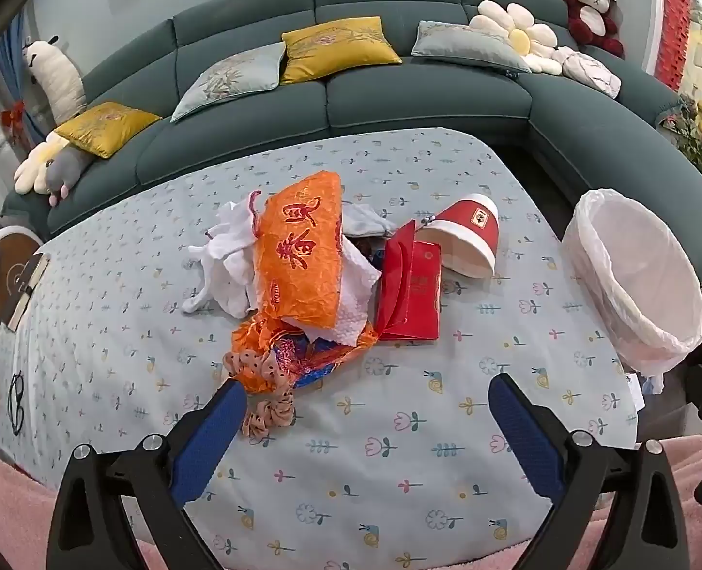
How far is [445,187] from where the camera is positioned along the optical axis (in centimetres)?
36.1

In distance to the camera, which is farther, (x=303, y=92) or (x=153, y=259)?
(x=303, y=92)

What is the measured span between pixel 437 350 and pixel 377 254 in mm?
108

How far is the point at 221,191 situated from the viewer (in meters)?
0.430

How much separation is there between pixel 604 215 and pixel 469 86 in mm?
689

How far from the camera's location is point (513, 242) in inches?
11.66

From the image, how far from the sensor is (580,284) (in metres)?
0.251

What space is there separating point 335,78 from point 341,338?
0.962m

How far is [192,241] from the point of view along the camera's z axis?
36.5cm

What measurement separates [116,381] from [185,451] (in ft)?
0.986

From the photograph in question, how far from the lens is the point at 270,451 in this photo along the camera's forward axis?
20.6cm

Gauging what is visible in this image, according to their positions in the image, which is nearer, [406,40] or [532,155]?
[532,155]

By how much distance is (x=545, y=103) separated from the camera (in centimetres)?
68.7

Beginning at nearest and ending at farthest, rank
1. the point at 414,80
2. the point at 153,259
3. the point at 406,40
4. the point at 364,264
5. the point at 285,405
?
1. the point at 285,405
2. the point at 364,264
3. the point at 153,259
4. the point at 414,80
5. the point at 406,40

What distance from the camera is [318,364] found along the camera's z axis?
9.16 inches

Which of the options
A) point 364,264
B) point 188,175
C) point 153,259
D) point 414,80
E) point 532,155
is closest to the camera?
point 364,264

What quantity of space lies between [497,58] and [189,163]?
1.097 m

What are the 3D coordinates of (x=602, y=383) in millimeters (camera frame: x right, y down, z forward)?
(230, 90, 190)

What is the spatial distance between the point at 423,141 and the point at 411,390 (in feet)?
1.296

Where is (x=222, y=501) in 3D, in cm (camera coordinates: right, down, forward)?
(-10.8, 17.6, 18.0)

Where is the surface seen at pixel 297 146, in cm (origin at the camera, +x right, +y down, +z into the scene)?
(-9.6, -24.2, 47.8)

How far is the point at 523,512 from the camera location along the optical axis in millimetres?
147

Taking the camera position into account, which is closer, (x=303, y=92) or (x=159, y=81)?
(x=303, y=92)
